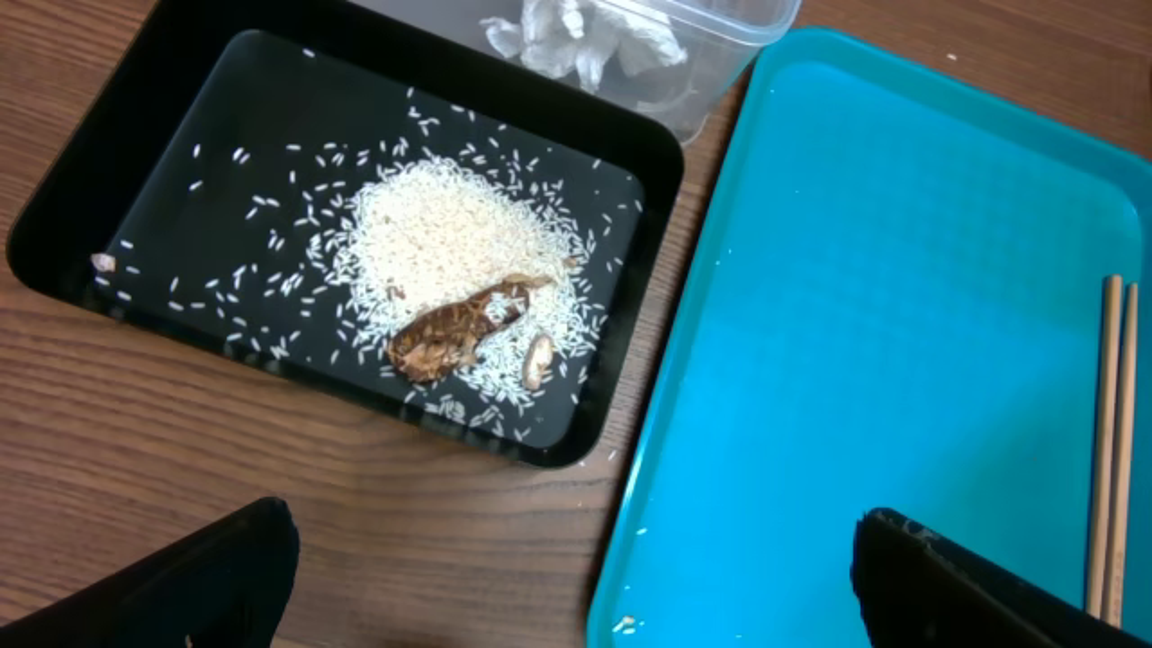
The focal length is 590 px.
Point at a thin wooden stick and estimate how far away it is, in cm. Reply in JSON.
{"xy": [1113, 285], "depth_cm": 37.1}
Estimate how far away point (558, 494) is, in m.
0.29
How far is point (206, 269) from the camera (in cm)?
29.0
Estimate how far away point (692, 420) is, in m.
0.31
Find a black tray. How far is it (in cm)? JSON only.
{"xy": [218, 89], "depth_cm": 31.0}
